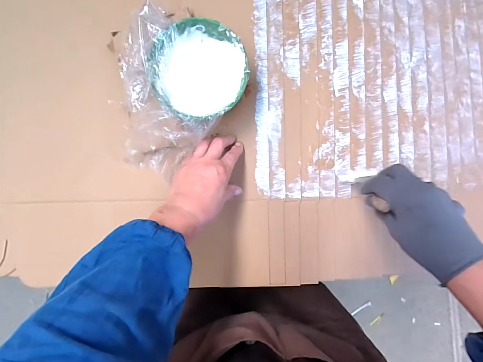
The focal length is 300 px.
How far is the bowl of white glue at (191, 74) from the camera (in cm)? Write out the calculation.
Edge pixels: (146, 66), (248, 66)
Real span: about 14.5 cm
Apparent span = 248 - 146 = 102 px
Depth = focal length * real span / apparent span = 300 * 14.5 / 102 = 42.6 cm
